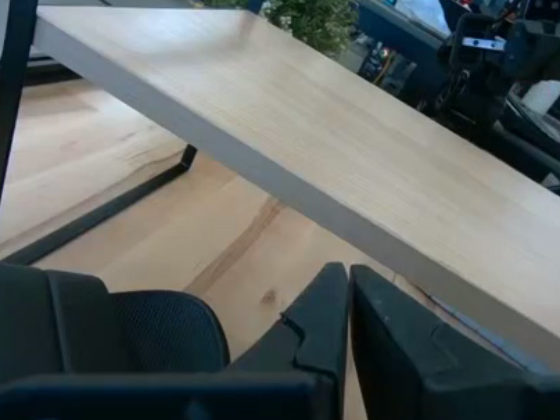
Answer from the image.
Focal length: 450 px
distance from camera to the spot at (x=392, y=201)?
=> Estimated at 181 millimeters.
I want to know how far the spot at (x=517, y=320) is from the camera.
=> Maybe 156 millimeters.
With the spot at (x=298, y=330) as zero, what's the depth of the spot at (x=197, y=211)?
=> My estimate is 345 millimeters.
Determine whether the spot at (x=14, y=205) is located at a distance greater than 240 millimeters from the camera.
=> yes
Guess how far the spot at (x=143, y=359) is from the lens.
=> Roughly 223 millimeters from the viewpoint.
